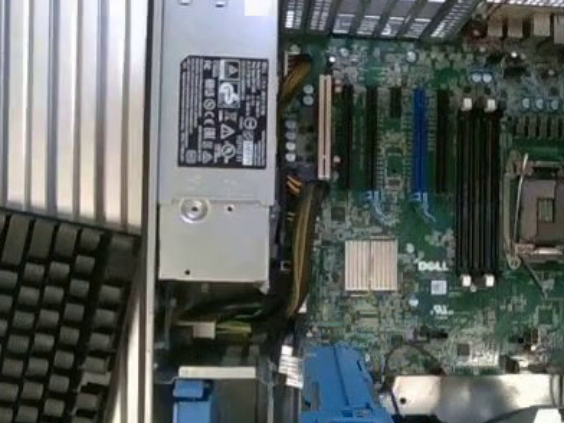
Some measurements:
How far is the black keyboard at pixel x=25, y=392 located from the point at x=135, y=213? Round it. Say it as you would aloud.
sixteen centimetres
